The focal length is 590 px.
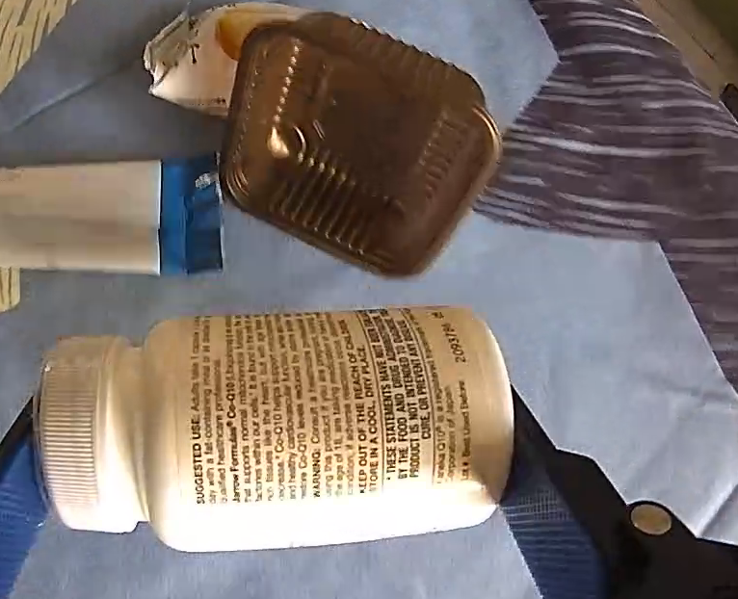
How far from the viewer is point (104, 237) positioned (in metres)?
0.157

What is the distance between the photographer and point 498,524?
17.0 cm

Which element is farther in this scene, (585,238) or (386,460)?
(585,238)

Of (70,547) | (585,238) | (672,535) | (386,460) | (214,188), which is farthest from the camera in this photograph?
(585,238)

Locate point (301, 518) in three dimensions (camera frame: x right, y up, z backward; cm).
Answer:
(-1.0, -3.6, -9.3)

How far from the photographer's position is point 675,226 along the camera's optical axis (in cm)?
20.9

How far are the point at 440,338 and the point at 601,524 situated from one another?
44mm

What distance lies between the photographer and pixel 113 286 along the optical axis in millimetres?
166

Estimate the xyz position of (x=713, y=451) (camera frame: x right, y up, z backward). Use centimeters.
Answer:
(13.0, -5.8, -19.0)

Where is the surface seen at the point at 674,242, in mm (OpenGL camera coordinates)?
(119, 19, -208)

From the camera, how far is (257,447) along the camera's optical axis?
3.59 inches

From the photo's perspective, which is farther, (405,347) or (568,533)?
(405,347)

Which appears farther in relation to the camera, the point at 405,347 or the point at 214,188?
the point at 214,188

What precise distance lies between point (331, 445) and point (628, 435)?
135 millimetres

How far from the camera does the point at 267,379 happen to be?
0.315ft

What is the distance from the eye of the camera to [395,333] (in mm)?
106

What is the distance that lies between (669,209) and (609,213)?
0.028m

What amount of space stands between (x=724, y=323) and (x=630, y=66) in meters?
0.107

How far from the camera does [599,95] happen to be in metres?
0.216

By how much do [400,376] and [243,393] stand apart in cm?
2.6

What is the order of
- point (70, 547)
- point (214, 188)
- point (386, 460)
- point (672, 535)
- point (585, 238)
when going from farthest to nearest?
1. point (585, 238)
2. point (214, 188)
3. point (70, 547)
4. point (386, 460)
5. point (672, 535)

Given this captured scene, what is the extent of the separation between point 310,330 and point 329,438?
20 millimetres

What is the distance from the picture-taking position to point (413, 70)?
14.0cm
